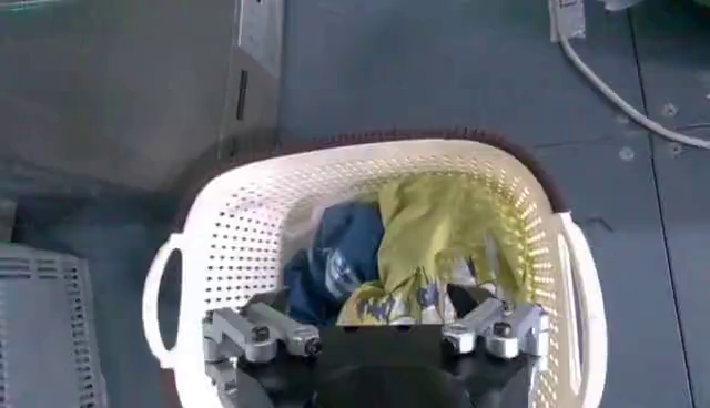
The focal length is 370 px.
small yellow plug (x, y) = Not found
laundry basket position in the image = <222, 234>
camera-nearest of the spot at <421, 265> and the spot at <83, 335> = The spot at <421, 265>
